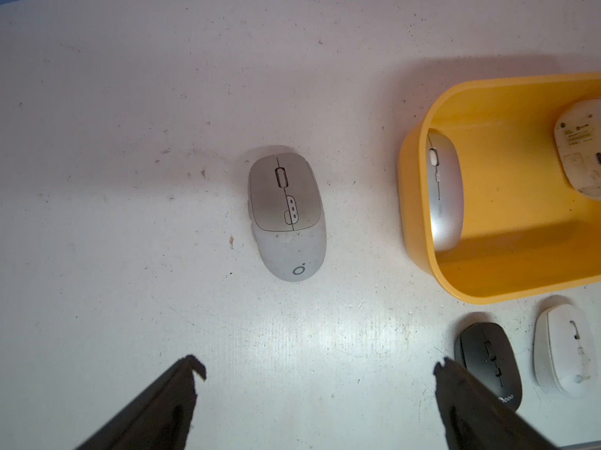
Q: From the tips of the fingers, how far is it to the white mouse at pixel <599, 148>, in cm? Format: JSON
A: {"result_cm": 32.9}
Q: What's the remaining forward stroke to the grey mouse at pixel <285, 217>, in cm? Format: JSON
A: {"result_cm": 13.1}
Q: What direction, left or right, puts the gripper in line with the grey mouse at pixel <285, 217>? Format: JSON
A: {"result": "left"}
